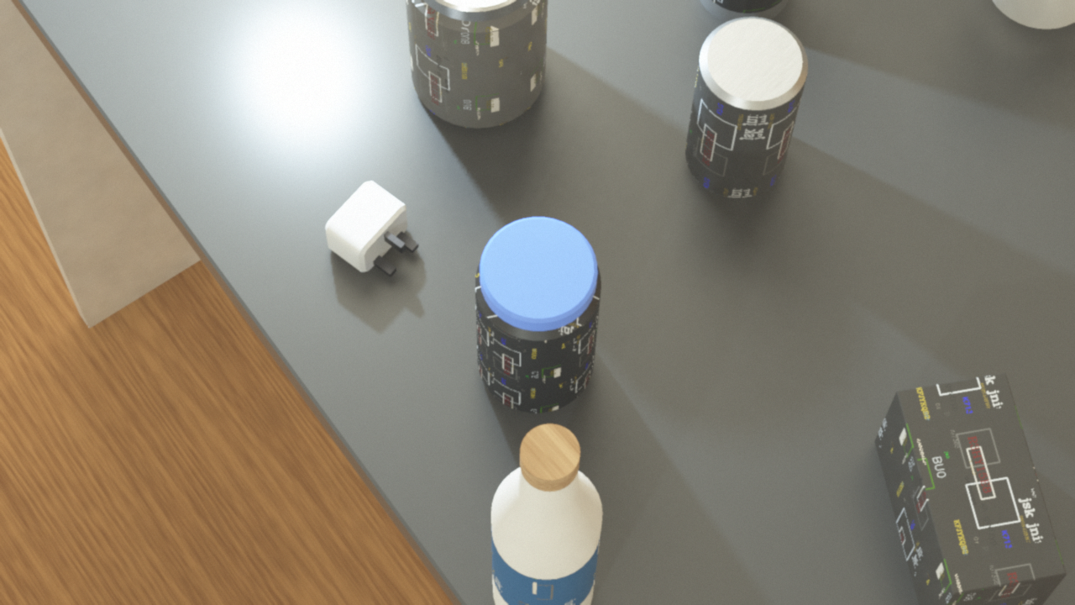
- Checking: how far is the point at 560,559 from my camera right now? Report lengths in feet.
= 3.7
- How far into the scene is the point at 592,289, counting from the camera? Report lengths in feet.
= 3.9
- From the camera, how far is the jar at 537,314? Report lengths in feet.
= 3.9
